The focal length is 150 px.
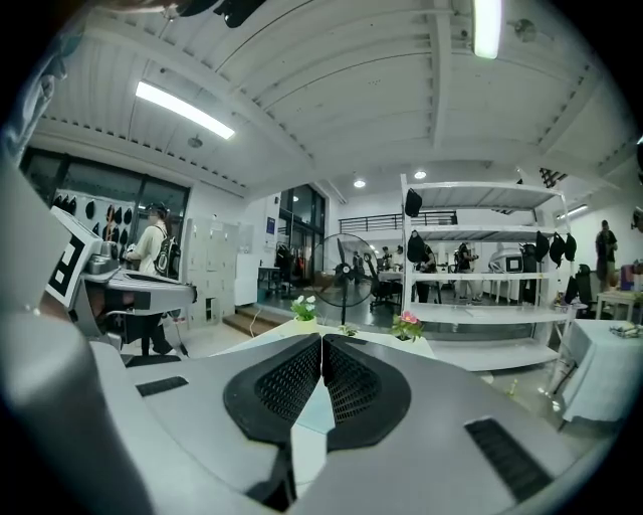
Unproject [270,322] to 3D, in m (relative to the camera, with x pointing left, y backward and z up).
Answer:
(0.830, -2.269, -0.989)

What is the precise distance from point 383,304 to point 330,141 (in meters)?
3.00

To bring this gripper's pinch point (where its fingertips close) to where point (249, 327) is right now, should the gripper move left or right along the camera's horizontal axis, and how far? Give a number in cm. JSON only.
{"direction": "left", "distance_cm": 113.5}

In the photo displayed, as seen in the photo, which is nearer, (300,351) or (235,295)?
(300,351)

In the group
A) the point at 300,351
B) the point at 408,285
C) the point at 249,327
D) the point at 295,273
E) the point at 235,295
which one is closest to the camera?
the point at 300,351

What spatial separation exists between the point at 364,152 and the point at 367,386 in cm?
267.9

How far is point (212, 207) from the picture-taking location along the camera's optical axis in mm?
2595

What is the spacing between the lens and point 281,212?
4819mm

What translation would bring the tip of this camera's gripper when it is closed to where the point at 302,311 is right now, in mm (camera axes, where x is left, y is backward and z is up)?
(78, -530, -166)

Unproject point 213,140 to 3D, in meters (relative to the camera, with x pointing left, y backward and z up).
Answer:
(1.634, -1.620, 1.807)

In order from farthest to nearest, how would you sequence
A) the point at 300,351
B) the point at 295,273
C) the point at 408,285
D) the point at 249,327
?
the point at 295,273, the point at 249,327, the point at 408,285, the point at 300,351

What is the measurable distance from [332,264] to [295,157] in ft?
5.64

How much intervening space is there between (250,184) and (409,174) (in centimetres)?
620.0

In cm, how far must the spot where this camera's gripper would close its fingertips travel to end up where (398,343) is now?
51.1

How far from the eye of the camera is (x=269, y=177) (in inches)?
111.66

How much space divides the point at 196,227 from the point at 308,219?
4.75 m

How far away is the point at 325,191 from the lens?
6.80m

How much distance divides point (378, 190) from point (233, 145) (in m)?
6.84

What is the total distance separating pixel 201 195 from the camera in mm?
2375

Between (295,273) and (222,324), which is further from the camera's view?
(295,273)

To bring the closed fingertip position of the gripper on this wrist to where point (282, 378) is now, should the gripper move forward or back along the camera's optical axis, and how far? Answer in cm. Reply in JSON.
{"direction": "back", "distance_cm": 3.8}

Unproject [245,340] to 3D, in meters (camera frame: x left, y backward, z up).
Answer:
(1.086, -1.868, -1.127)

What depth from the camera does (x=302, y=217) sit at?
5967mm

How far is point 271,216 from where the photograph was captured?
160.47 inches

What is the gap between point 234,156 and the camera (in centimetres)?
207.6

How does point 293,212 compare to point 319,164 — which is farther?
point 293,212

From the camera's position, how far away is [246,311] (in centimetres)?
262.1
